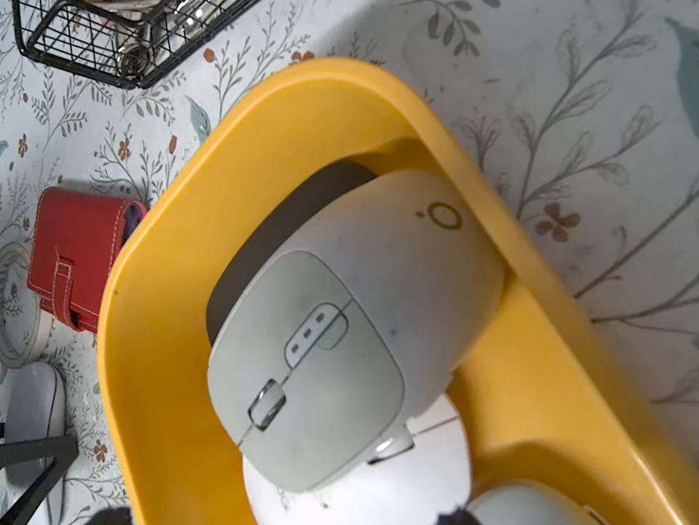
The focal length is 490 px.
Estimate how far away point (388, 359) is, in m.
0.131
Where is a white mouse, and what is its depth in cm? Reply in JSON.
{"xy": [378, 509], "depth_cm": 16.3}
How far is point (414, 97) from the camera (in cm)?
12.0
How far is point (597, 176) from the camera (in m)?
0.152
